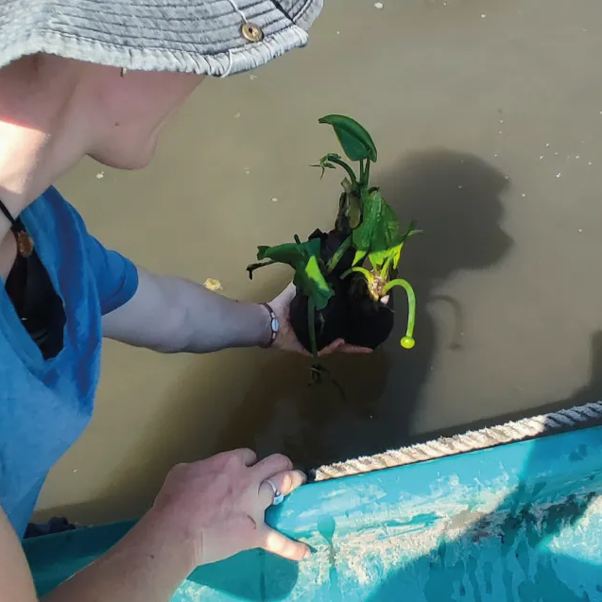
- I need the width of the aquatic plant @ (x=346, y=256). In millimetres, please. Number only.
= 196
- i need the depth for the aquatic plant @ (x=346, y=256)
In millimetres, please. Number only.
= 1285
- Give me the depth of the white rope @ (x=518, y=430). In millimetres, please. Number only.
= 1118
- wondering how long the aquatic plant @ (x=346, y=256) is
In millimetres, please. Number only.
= 303
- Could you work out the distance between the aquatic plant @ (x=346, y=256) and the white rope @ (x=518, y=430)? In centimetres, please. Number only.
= 35.0
